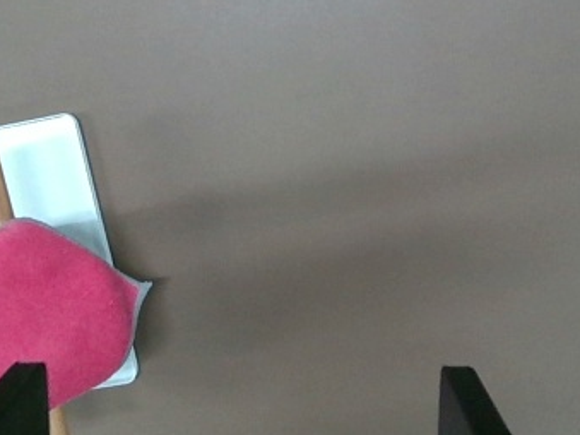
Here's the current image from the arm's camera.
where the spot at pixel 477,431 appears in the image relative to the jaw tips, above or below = below
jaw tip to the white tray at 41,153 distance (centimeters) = 44.8
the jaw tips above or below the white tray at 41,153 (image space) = below
